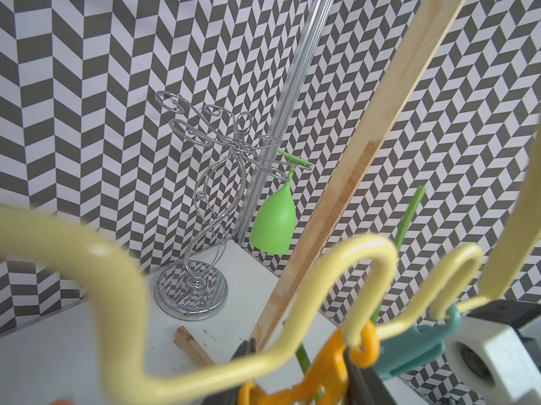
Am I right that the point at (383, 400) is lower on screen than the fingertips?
Yes

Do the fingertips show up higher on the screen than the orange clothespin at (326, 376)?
Yes

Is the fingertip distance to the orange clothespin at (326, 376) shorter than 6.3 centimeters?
Yes

